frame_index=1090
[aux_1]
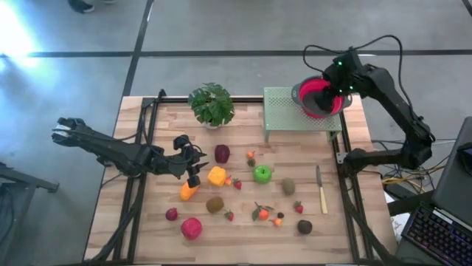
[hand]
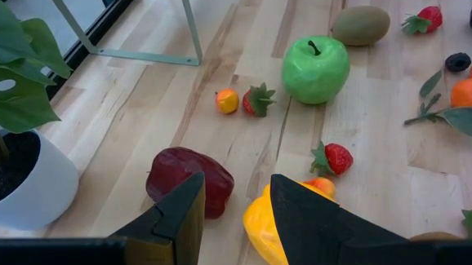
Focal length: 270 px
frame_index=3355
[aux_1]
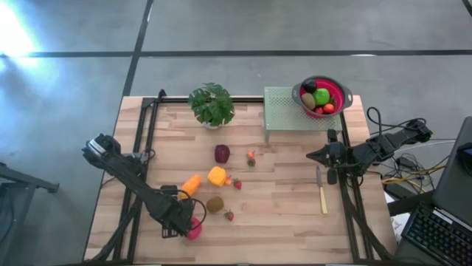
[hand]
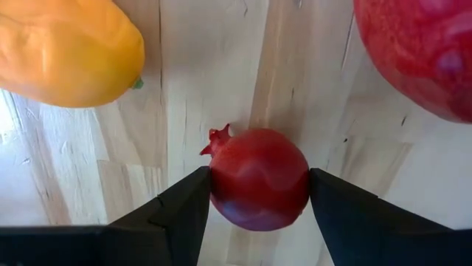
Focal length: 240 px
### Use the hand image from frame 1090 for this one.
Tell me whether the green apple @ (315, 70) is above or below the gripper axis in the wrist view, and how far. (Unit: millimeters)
It's 28 mm up.

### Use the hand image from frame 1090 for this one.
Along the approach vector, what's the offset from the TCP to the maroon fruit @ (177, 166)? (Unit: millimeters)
123 mm ahead.

